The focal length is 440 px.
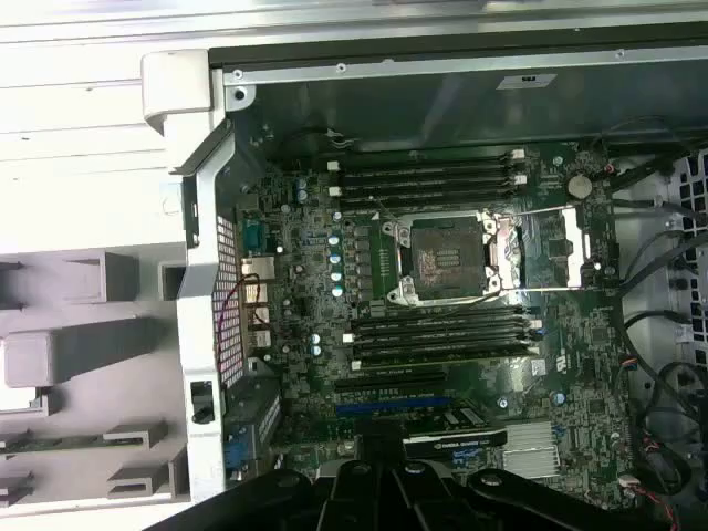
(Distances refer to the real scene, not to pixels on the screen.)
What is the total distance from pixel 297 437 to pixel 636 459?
280 millimetres

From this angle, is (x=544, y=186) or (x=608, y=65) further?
(x=544, y=186)

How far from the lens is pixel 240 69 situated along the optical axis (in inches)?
8.29

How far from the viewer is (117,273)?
0.344m

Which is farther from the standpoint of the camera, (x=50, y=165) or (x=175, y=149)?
(x=50, y=165)

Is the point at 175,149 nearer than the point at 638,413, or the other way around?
the point at 175,149

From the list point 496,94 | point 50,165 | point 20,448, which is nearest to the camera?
point 496,94

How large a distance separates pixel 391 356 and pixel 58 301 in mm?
282

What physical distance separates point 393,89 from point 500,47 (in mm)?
56

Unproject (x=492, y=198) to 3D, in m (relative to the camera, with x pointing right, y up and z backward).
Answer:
(0.115, 0.060, -0.361)

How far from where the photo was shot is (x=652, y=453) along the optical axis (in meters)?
0.352

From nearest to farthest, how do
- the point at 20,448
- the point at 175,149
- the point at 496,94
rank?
1. the point at 175,149
2. the point at 496,94
3. the point at 20,448

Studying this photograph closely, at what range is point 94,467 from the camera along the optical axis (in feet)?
1.176

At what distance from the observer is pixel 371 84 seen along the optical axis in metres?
0.223

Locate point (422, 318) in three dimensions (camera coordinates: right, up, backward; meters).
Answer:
(0.056, -0.038, -0.358)

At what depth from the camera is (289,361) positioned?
0.354 m

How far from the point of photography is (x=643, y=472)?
35.4cm

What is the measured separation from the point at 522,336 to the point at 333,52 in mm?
260

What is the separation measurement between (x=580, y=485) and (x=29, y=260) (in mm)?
497

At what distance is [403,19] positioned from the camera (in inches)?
15.18

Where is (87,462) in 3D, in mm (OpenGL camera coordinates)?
(-221, -159, -359)

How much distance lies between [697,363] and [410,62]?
0.352m

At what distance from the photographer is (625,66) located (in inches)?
8.73
